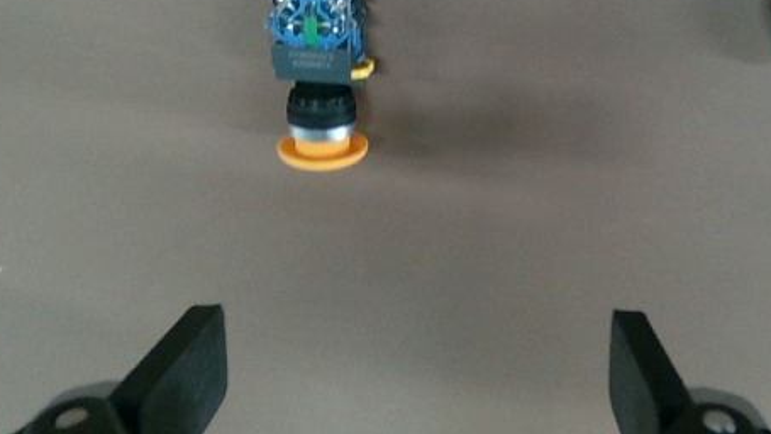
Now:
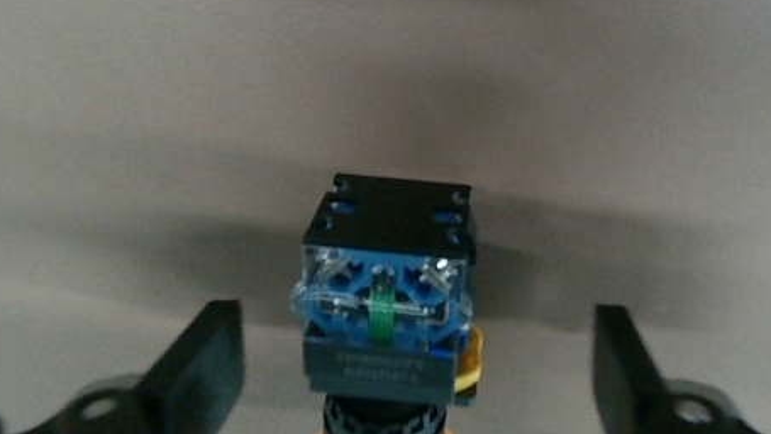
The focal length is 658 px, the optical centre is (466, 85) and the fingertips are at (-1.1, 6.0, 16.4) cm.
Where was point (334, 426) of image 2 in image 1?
[291, 105]
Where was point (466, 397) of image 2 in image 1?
[359, 83]
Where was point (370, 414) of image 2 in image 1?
[308, 93]
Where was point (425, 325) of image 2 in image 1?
[333, 34]
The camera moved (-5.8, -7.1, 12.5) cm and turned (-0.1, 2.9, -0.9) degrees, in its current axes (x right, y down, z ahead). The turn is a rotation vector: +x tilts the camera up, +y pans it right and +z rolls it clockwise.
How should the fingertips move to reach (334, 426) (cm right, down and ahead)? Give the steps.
Match in image 1: (291, 105)
Lens distortion: small
Corrected for the turn = (291, 105) rotated by (0.1, -2.9, 0.9) degrees = (255, 101)
Disparity in y = 101 - 426 = -325 px
Pixels from centre = 101 - 85 = 16 px
Depth = (focal length · move down - pixels from centre · move ahead) / disparity = (658 · (-7.1) - 16 · 12.5) / (-325) = (-4671.8 - 200) / (-325) = -4871.8 / (-325) = 15.0 cm
Right of the camera = (x - centre x) · depth / focal length = (334 - 466) · 15.0 / 658 = -3.0 cm
Down from the camera = (y - centre y) · depth / focal length = (426 - 85) · 15.0 / 658 = 7.8 cm
Offset = (right, down, depth) - fingertips = (-3.0, 7.8, 15.0) - (-1.1, 6.0, 16.4) = (-1.9, 1.8, -1.4) cm
Would the fingertips close on that exact spot? maybe
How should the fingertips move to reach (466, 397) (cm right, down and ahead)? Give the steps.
Match in image 1: (359, 83)
Lens distortion: small
Corrected for the turn = (359, 83) rotated by (0.1, -2.9, 0.9) degrees = (325, 80)
Disparity in y = 80 - 397 = -317 px
Pixels from centre = 80 - 85 = -5 px
Depth = (focal length · move down - pixels from centre · move ahead) / disparity = (658 · (-7.1) - (-5) · 12.5) / (-317) = (-4671.8 - (-62.5)) / (-317) = -4609.3 / (-317) = 14.5 cm
Right of the camera = (x - centre x) · depth / focal length = (466 - 466) · 14.5 / 658 = 0.0 cm
Down from the camera = (y - centre y) · depth / focal length = (397 - 85) · 14.5 / 658 = 6.9 cm
Offset = (right, down, depth) - fingertips = (0.0, 6.9, 14.5) - (-1.1, 6.0, 16.4) = (1.1, 0.9, -1.9) cm
Would the fingertips close on that exact spot? yes
